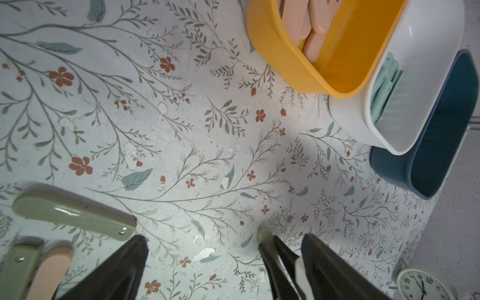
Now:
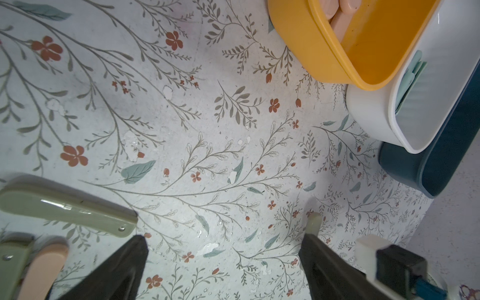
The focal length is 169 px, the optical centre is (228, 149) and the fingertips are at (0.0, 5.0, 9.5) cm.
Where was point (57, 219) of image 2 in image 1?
[64, 223]
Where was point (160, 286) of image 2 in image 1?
[159, 291]
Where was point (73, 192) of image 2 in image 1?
[79, 198]
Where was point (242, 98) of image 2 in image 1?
[230, 110]
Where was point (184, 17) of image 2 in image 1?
[175, 45]
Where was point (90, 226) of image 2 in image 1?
[93, 230]
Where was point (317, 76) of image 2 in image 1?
[298, 88]
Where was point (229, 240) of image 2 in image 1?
[225, 245]
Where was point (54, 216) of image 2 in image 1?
[62, 220]
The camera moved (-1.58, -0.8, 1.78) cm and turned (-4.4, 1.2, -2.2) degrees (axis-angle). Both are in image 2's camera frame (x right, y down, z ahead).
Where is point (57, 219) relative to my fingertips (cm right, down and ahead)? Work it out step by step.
Match in image 1: (64, 223)
Lens distortion: small
Corrected for the turn = (64, 223) rotated by (4.4, -1.2, 2.2) degrees = (59, 203)
Disparity in y = 203 − 219 = -16 px
Pixels from centre = 203 − 149 = 54 px
Depth = (focal length × move down − pixels from centre × move ahead) / disparity = (169 × (-0.8) − 54 × 1.78) / (-16) = (-135.2 − 96.12) / (-16) = -231.32 / (-16) = 14.5 cm
Right of the camera ≈ -14.8 cm
Down from the camera ≈ 5.7 cm
From the fingertips = (right, down, depth) − fingertips = (-14.8, 5.7, 14.5) − (0.0, 5.0, 9.5) = (-14.8, 0.7, 5.0) cm
Between the fingers? no
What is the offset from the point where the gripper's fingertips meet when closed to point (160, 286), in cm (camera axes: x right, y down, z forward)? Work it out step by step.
Match in image 1: (159, 291)
Lens distortion: small
Corrected for the turn = (159, 291) rotated by (4.4, -1.2, 2.2) degrees = (154, 269)
Disparity in y = 269 − 286 = -17 px
Pixels from centre = 269 − 149 = 120 px
Depth = (focal length × move down − pixels from centre × move ahead) / disparity = (169 × (-0.8) − 120 × 1.78) / (-17) = (-135.2 − 213.6) / (-17) = -348.8 / (-17) = 20.5 cm
Right of the camera ≈ -8.2 cm
Down from the camera ≈ 15.7 cm
From the fingertips = (right, down, depth) − fingertips = (-8.2, 15.7, 20.5) − (0.0, 5.0, 9.5) = (-8.2, 10.7, 11.0) cm
Between the fingers? no
